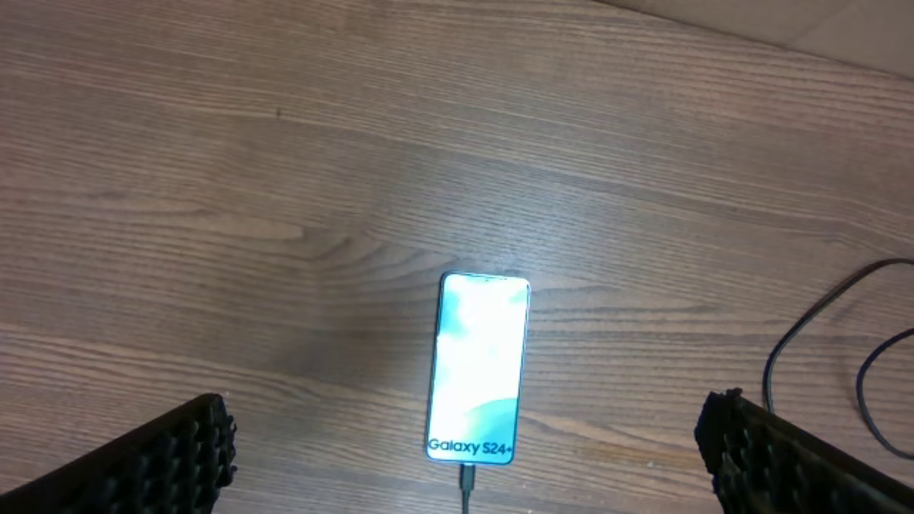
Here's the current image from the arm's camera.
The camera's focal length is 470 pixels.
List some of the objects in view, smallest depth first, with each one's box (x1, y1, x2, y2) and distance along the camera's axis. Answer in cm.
1. black cable: [460, 464, 476, 514]; 39.1 cm
2. smartphone: [426, 273, 531, 464]; 39.2 cm

